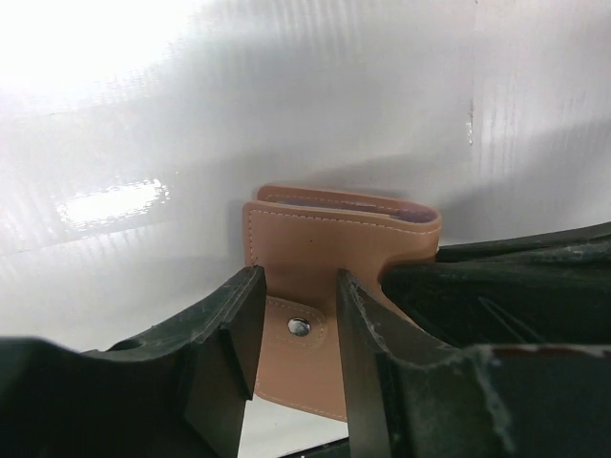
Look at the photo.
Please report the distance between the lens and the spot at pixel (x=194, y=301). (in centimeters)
~17.5 cm
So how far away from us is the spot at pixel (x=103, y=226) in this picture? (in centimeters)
~15.4 cm
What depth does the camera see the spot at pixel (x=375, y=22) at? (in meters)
~0.140 m
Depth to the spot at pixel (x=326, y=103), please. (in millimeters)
~149 mm
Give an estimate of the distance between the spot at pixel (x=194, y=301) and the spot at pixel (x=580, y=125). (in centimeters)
~20.2 cm
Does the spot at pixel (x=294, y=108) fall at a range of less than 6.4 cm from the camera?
no
